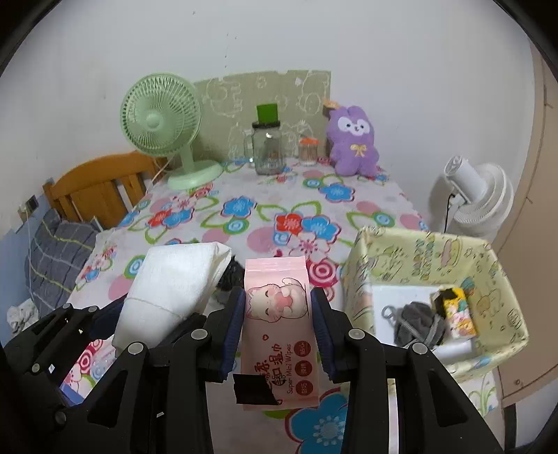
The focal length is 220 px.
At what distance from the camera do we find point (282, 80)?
1.640ft

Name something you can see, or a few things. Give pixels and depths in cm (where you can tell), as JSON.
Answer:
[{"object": "small colourful packet", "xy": [455, 314]}, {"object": "white pack", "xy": [174, 285], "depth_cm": 10.9}, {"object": "yellow storage bin", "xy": [363, 265], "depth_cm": 17.6}]

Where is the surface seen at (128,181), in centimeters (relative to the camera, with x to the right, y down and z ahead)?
(-59.5, -23.1, 68.4)

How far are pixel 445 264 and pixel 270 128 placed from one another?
0.463 meters

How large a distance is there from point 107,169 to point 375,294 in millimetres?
970

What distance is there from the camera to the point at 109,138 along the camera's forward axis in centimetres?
58.1

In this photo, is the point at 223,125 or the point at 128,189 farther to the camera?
the point at 128,189

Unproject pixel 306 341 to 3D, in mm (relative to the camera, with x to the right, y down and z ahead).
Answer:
(15, 55, 106)

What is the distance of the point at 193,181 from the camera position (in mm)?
542

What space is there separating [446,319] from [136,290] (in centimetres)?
30.1

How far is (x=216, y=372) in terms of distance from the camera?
64 millimetres

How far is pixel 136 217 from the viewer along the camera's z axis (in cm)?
45.8

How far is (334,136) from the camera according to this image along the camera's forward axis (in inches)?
20.51

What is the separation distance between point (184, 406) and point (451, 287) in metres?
0.333

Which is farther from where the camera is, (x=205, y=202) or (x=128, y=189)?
(x=128, y=189)

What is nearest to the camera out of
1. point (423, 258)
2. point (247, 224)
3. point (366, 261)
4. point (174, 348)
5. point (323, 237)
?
point (174, 348)

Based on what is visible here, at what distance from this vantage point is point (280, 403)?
9.2 cm

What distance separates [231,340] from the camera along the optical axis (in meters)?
0.080
